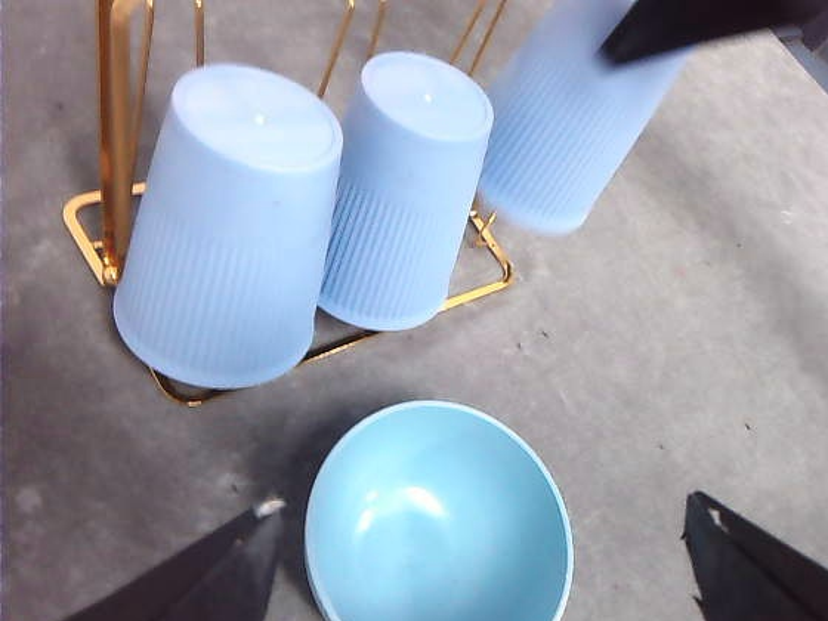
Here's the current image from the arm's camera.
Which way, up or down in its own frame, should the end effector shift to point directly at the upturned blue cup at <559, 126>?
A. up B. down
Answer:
A
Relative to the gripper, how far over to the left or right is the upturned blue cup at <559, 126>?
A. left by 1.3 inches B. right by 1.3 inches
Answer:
B
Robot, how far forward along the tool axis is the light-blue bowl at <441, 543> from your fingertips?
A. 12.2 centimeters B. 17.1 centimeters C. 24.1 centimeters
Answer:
B
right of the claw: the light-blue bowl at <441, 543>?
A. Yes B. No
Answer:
B
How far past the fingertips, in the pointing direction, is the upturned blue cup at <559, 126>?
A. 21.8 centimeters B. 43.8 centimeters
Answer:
A
